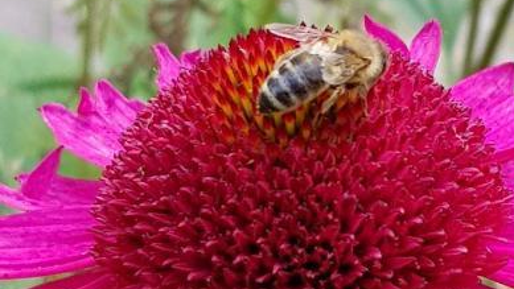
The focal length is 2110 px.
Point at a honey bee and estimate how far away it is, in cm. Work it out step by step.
Pixel: (321, 67)
Edge pixels: (260, 89), (386, 48)
Apparent size = sqrt((386 - 260)^2 + (89 - 48)^2) = 133 px
Physical size: about 1.4 cm
Distance = focal length * physical size / apparent size = 2110 * 1.4 / 133 = 22.2 cm
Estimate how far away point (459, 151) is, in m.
0.220
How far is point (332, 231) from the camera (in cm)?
20.9
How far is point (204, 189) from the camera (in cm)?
21.3
